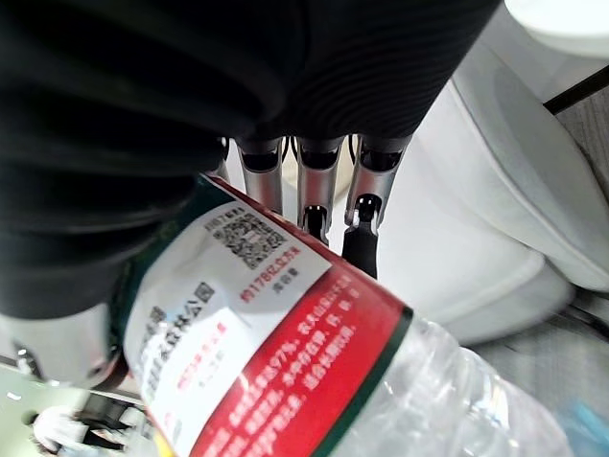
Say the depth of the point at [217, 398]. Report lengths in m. Roughly 0.06 meters from the viewpoint.
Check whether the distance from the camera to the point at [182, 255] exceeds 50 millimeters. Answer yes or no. Yes
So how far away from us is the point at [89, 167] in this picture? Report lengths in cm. Estimated at 4 centimeters.
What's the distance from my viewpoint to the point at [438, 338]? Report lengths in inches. Roughly 3 inches from the viewpoint.
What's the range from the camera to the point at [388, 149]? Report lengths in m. I'd say 0.11 meters.
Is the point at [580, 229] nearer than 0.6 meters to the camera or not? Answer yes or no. Yes
